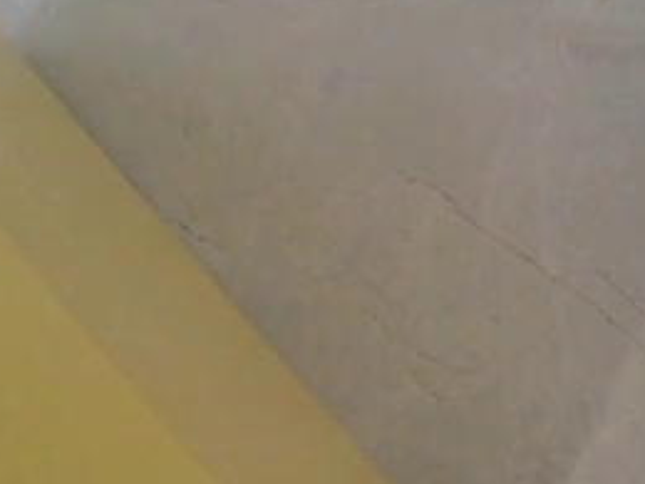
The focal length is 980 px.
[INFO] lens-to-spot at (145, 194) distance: 25.6 cm
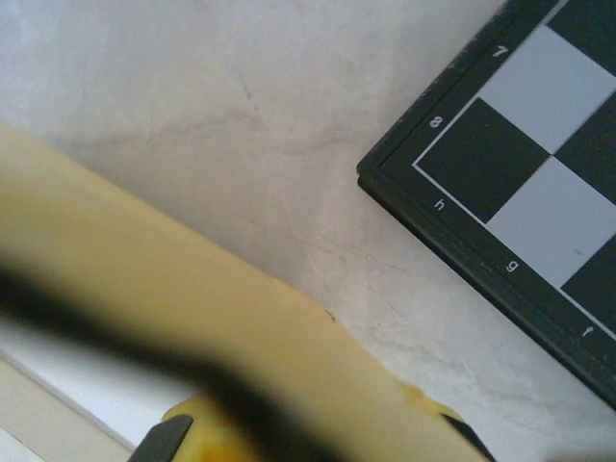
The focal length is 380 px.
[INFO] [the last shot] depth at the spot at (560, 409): 19.3 cm
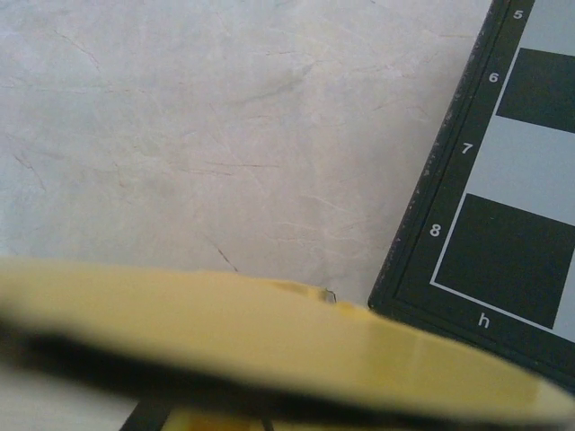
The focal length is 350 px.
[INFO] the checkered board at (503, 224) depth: 13.3 cm
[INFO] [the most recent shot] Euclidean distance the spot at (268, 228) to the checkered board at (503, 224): 11.3 cm
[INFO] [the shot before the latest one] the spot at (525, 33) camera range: 16.0 cm
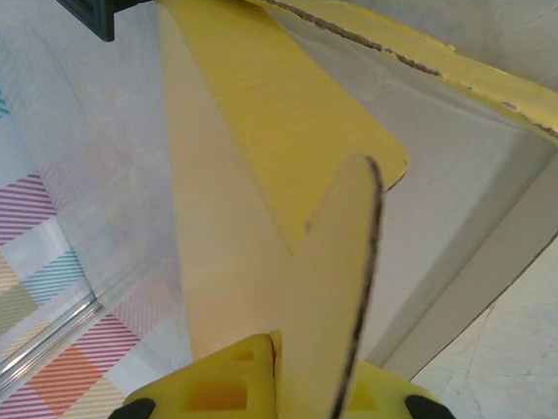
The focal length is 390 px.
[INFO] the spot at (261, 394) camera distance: 6.5 cm
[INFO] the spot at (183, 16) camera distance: 13.6 cm
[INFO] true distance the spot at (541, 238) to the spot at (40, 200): 55.9 cm
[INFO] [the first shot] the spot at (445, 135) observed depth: 22.6 cm
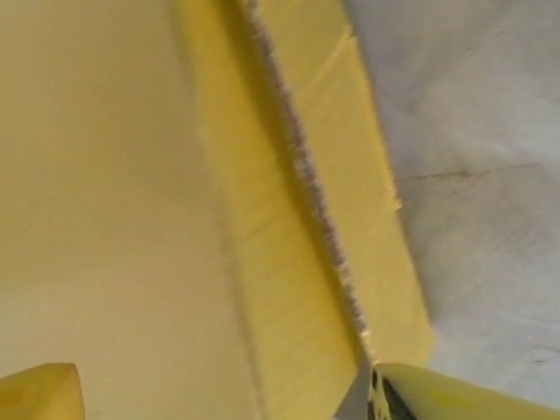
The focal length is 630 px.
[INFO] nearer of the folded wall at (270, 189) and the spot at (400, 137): the folded wall at (270, 189)
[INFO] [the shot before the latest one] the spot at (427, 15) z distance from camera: 11.6 cm
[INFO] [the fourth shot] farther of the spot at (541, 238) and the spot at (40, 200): the spot at (40, 200)
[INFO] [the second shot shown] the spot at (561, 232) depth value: 15.7 cm
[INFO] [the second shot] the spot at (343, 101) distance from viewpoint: 21.2 cm
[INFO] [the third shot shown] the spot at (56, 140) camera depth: 26.3 cm
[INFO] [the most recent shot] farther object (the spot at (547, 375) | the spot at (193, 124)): the spot at (547, 375)
